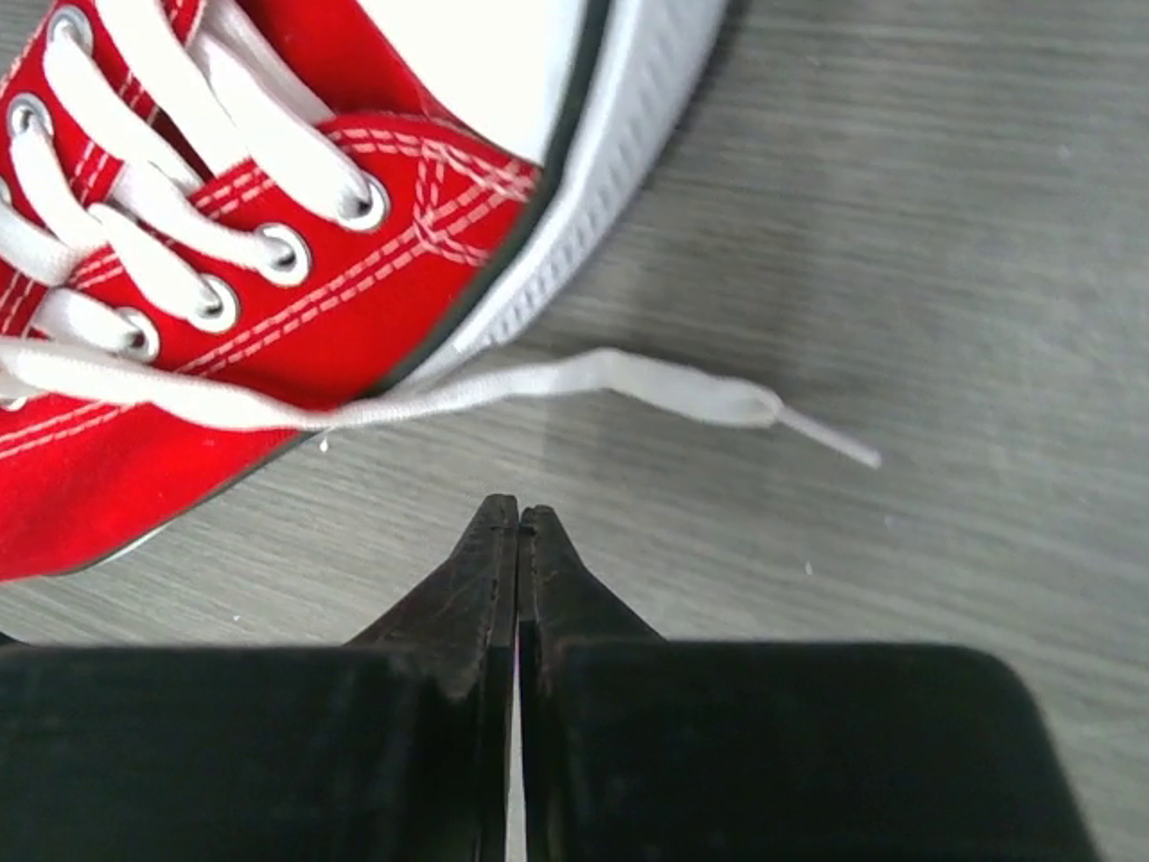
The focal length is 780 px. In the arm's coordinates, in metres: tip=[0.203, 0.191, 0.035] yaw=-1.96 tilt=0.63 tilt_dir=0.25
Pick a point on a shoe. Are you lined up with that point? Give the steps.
Shoe: at (279, 196)
Going straight down, the gripper lands at: (566, 469)
Offset right in the picture ≈ -0.028 m
Offset up in the picture ≈ 0.061 m
Picture right, in the arm's axes = (cos(yaw), sin(yaw)) = (cos(-1.96), sin(-1.96)) = (-0.379, -0.925)
Picture up, in the arm's axes = (-sin(yaw), cos(yaw)) = (0.925, -0.379)
Move = offset right * picture right + offset up * picture up = -0.028 * (-0.379, -0.925) + 0.061 * (0.925, -0.379) = (0.067, 0.003) m
New position = tip + move = (0.203, 0.191) + (0.067, 0.003) = (0.270, 0.194) m
Length of the move = sqrt(0.067^2 + 0.003^2) = 0.067 m
Lined up (within 0.02 m)? 0.067 >= 0.02, so no
